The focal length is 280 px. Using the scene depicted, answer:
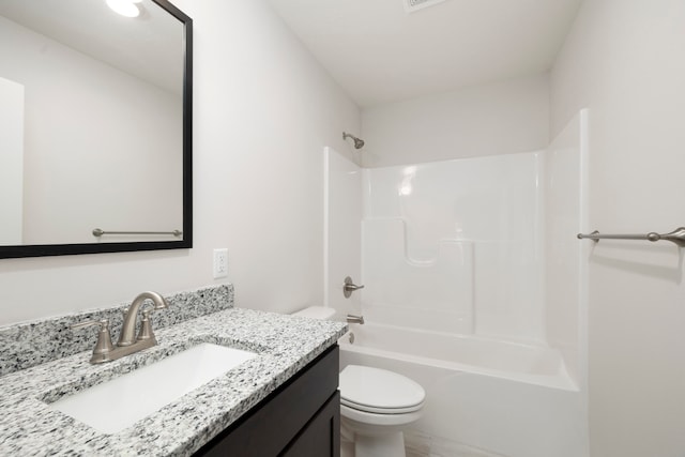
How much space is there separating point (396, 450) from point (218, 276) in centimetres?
118

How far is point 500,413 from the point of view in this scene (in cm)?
145

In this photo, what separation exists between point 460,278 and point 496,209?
64 cm

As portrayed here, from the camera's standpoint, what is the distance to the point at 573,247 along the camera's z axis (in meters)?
1.57

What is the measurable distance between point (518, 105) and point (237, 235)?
2353 millimetres

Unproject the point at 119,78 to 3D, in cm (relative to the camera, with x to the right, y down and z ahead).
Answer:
(-71, -48, 88)

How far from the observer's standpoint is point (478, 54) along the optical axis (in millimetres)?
1891

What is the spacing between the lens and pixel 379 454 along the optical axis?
1.33m

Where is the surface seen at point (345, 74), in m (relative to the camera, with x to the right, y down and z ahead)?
(0.02, -1.21, 2.16)

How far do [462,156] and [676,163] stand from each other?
65.2 inches

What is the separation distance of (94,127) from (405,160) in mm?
2261

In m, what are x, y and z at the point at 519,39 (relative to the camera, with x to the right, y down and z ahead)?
(1.11, -1.19, 1.73)

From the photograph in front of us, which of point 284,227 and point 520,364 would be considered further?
point 520,364

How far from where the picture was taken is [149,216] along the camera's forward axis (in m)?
0.94

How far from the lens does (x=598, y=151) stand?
1.30 m

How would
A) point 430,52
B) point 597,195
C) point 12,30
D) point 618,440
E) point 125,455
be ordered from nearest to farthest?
1. point 125,455
2. point 12,30
3. point 618,440
4. point 597,195
5. point 430,52

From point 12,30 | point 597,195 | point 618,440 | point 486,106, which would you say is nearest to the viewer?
point 12,30

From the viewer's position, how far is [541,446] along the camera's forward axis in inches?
54.8

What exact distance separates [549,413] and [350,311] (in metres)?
1.41

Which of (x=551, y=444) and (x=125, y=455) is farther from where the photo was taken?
(x=551, y=444)

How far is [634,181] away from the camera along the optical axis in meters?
1.01

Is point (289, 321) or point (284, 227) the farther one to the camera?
point (284, 227)

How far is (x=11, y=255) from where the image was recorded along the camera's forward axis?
0.64 metres
